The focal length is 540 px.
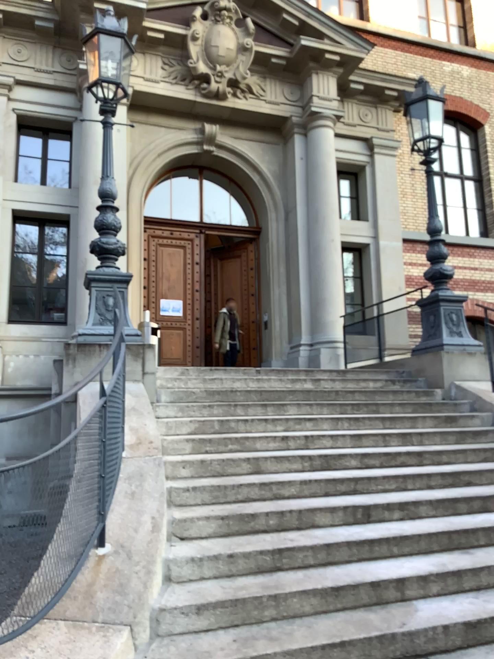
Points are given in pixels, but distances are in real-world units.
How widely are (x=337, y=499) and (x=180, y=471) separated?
1.13 metres

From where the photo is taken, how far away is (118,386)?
3.37 meters

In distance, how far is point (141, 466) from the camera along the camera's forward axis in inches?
147

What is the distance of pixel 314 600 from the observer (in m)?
2.87

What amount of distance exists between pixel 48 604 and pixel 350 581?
5.12ft

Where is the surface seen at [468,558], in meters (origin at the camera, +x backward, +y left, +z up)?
(-3.22, -1.32, -1.40)

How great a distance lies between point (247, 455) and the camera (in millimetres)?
4266

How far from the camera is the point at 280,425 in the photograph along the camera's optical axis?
493 cm

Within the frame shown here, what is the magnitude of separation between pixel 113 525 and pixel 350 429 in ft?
8.46

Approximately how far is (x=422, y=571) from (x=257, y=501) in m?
1.10

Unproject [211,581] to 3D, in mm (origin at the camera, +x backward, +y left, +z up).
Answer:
(-2875, 185, -1371)

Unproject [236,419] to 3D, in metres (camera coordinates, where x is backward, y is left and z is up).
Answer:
(-4.95, 0.08, -0.88)

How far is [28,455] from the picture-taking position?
7.56 feet

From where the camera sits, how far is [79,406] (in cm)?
264

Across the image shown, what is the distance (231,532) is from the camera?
3332 millimetres

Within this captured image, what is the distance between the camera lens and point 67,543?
2465 millimetres
